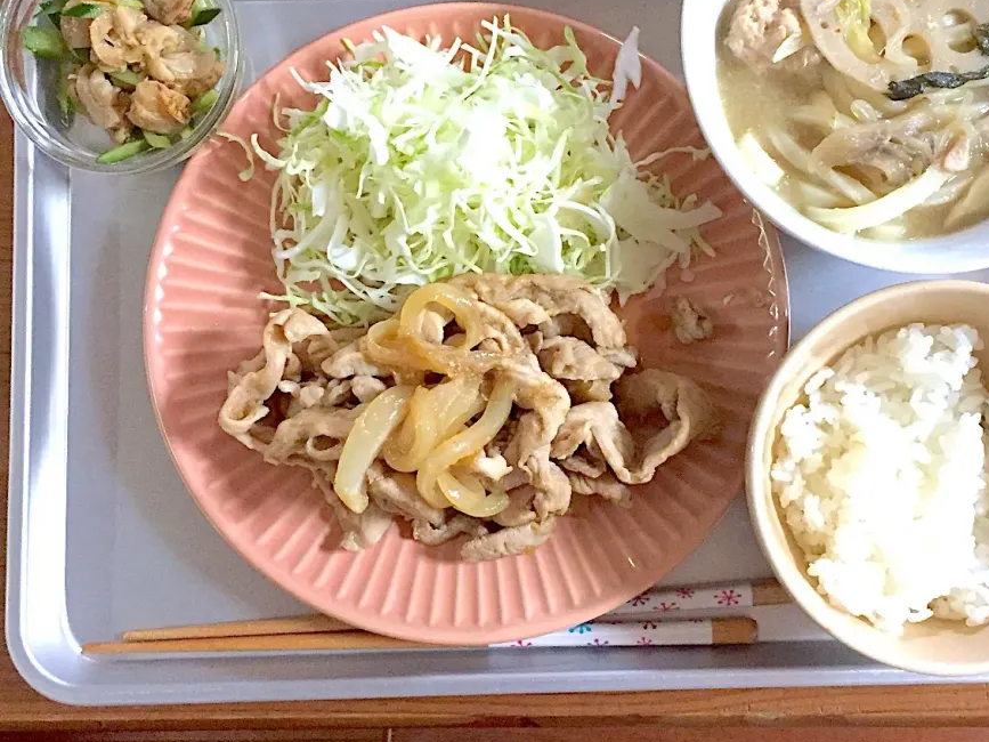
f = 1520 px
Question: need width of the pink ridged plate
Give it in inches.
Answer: About 8.7 in.

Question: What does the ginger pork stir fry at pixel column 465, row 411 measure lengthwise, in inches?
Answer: About 6.5 in.

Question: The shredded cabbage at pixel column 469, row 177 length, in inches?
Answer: About 5.9 in.

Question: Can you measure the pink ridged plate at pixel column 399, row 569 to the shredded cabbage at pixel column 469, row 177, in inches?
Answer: About 5.4 in.

